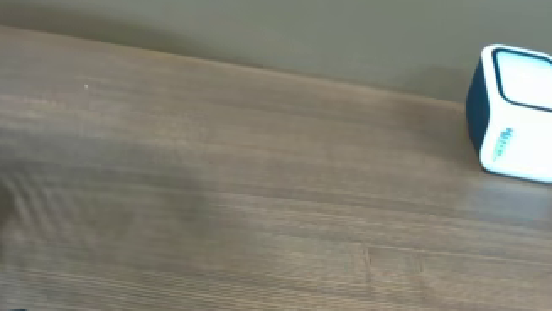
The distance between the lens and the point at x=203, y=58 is 626 millimeters.
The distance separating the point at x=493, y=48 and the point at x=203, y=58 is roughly 314 millimeters.
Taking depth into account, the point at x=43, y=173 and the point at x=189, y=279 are 148 millimeters apart.
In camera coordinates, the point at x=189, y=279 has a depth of 340 millimeters.
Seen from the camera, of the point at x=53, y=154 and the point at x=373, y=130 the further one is the point at x=373, y=130.
